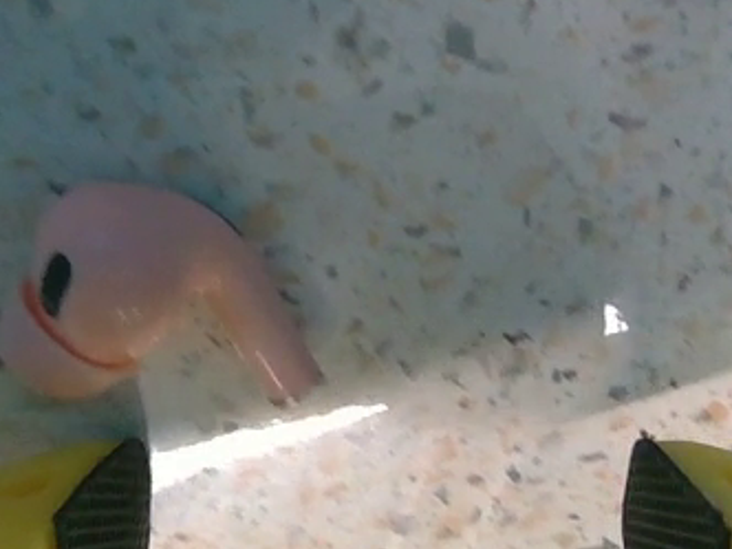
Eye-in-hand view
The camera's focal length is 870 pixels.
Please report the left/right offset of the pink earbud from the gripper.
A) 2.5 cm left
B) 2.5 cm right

A

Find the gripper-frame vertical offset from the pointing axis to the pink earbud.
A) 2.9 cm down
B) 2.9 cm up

B

